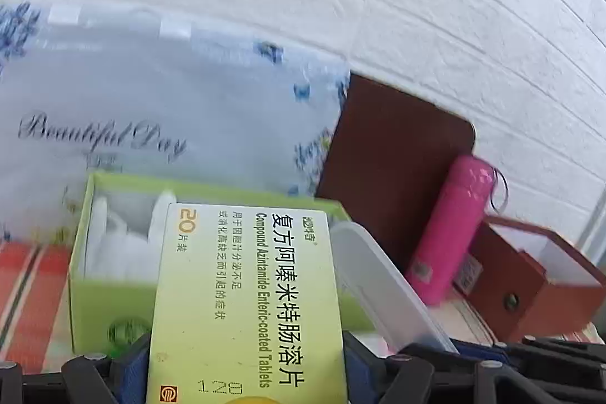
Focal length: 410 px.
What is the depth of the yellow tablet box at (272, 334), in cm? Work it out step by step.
Physical size ≈ 6.2 cm
Edges: (151, 333), (341, 335)
Size in pixels = √((341 - 151)² + (335 - 333)²) = 190 px
Depth = focal length × physical size / size in pixels = 410 × 6.2 / 190 = 13.4 cm
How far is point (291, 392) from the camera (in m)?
0.12
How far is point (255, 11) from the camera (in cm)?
36.9
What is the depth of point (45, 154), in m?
0.38
